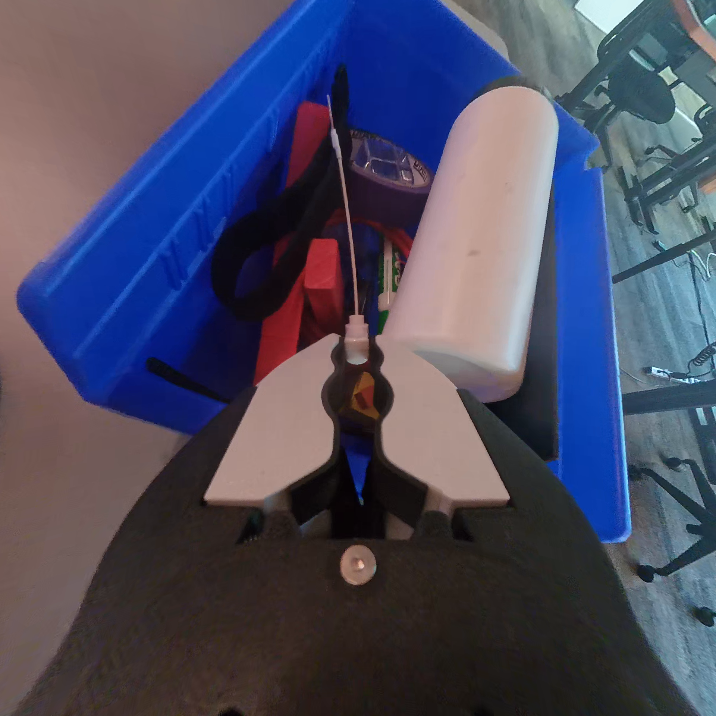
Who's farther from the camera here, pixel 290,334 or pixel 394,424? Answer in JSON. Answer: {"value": "pixel 290,334"}
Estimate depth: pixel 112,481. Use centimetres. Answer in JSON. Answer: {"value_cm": 14.4}
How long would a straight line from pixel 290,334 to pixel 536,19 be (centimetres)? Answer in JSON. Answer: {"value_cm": 428.6}
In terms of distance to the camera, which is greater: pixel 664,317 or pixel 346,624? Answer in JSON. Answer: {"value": "pixel 664,317"}
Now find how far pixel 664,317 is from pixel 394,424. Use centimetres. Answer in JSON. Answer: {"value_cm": 283.2}
